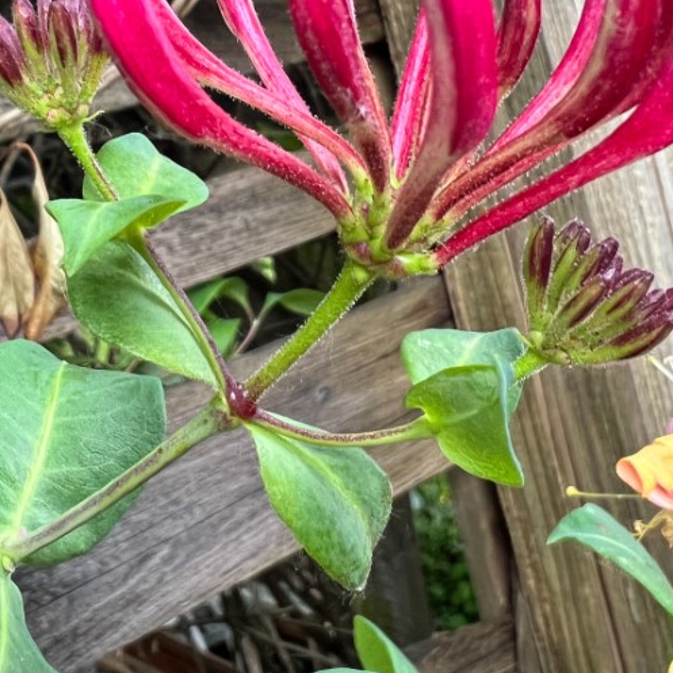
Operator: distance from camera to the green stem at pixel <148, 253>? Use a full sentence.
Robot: The image puts the green stem at pixel <148, 253> at a depth of 13.8cm.
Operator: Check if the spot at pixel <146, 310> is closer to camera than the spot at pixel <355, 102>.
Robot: No
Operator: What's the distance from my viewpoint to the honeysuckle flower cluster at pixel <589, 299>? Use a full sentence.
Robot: Looking through the camera, the honeysuckle flower cluster at pixel <589, 299> is about 13.7cm away.
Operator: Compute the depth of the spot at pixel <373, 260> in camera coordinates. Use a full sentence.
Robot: The z-distance from the camera to the spot at pixel <373, 260> is 12.2cm.
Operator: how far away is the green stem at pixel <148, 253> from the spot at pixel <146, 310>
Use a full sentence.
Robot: The spot at pixel <146, 310> and the green stem at pixel <148, 253> are 0.7cm apart.
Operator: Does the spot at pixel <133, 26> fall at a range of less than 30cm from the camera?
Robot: Yes
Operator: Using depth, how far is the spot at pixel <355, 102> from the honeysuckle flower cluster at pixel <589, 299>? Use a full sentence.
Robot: From the spot at pixel <355, 102> to the honeysuckle flower cluster at pixel <589, 299> it is 3.9cm.
